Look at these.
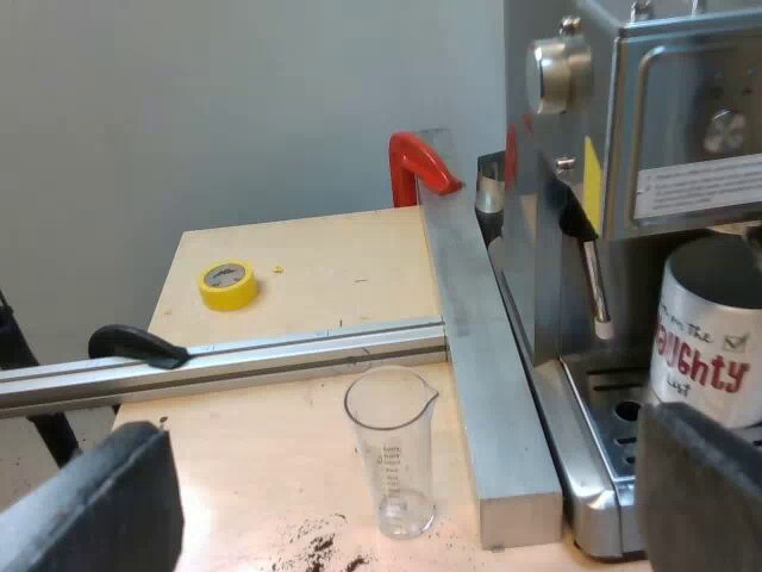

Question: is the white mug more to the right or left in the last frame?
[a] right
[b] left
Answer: a

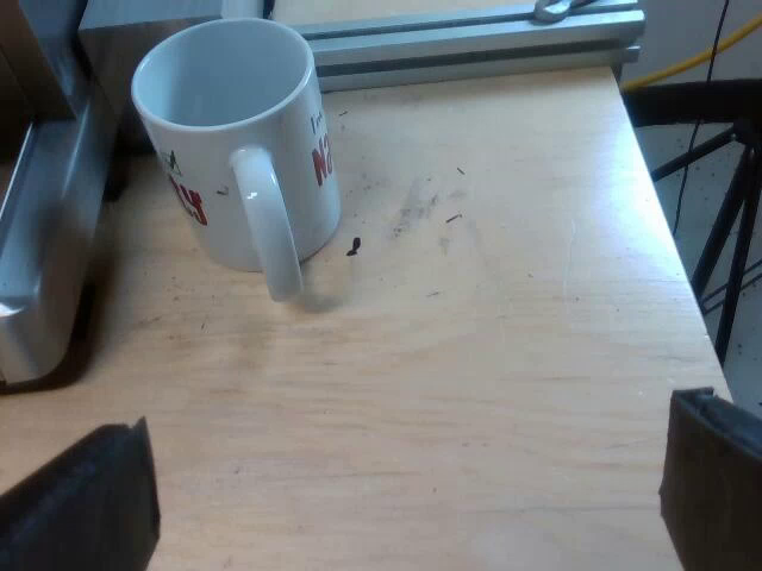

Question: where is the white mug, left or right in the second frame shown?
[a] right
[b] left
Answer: b

